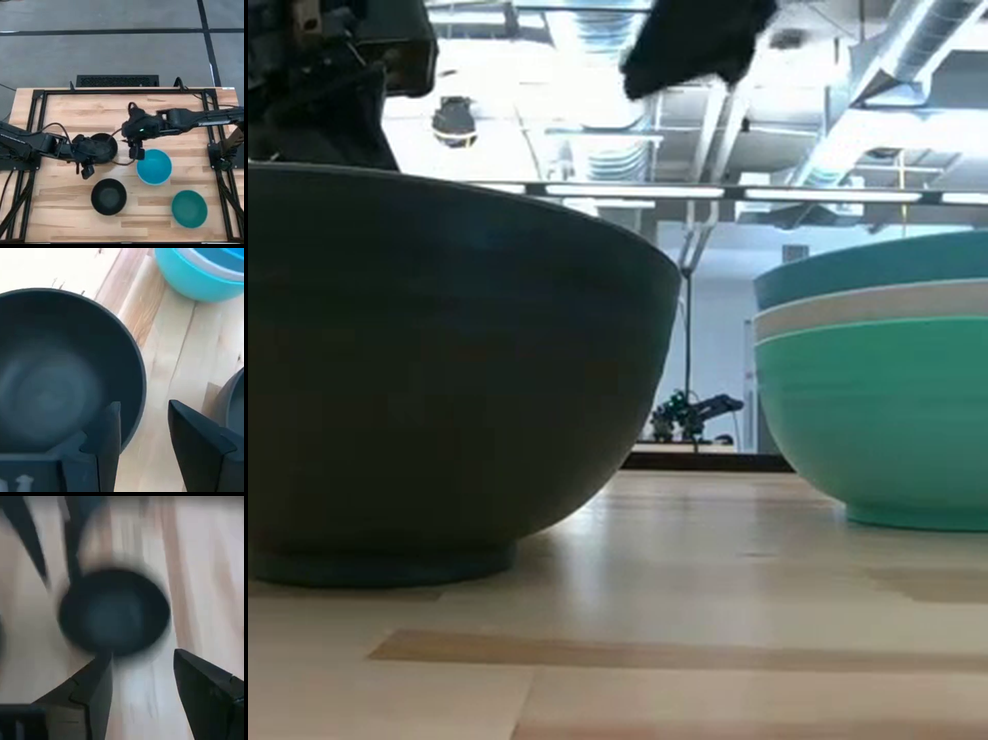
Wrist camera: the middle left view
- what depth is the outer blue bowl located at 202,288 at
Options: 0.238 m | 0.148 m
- 0.238 m
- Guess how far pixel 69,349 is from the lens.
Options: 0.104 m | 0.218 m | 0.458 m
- 0.218 m
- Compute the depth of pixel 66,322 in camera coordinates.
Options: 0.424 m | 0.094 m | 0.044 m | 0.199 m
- 0.199 m
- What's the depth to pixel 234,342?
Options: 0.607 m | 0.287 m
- 0.287 m
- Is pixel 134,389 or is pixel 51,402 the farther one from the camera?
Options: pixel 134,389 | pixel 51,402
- pixel 51,402
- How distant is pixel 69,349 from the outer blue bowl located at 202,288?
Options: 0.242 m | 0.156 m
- 0.156 m
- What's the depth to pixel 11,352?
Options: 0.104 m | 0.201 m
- 0.201 m
